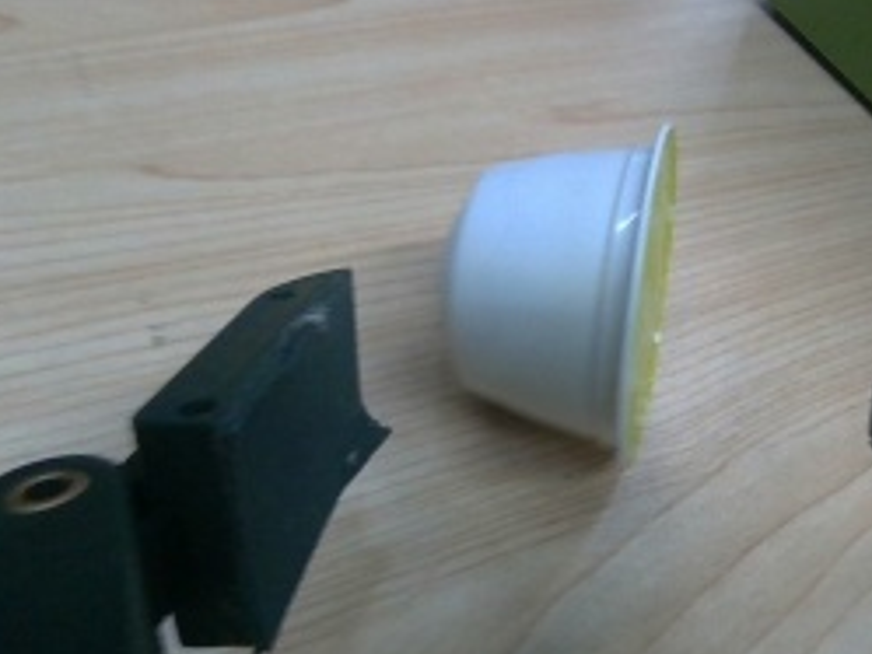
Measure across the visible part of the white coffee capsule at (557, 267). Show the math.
True size: about 4.0 cm
Edges: (539, 421), (572, 154)
Apparent size = sqrt((572 - 539)^2 + (421 - 154)^2) = 269 px
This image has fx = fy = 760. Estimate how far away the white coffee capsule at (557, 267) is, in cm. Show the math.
Distance = focal length * true size / apparent size = 760 * 4.0 / 269 = 11.3 cm
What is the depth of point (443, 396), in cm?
13.1
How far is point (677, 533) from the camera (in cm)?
12.5
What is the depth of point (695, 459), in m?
0.134
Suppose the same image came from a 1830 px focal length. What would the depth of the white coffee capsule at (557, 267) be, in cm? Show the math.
Distance = focal length * true size / apparent size = 1830 * 4.0 / 269 = 27.2 cm
